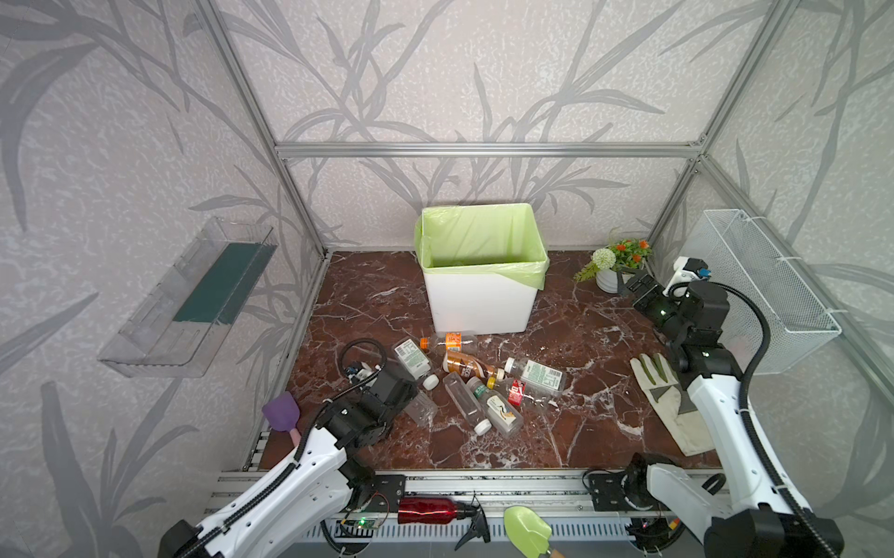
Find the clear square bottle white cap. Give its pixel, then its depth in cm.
(466, 402), 81.4 cm
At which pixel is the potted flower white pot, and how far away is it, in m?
(608, 265), 1.003 m
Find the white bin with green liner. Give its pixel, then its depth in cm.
(485, 266), 76.8 cm
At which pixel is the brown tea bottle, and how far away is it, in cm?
(454, 362), 89.4 cm
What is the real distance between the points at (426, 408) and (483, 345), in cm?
25.6
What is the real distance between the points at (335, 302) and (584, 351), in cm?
77.8
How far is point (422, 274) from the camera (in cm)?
78.9
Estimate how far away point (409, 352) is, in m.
0.936
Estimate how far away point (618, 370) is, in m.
0.947
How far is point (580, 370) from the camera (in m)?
0.949
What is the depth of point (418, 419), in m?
0.814
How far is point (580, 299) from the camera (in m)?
1.109
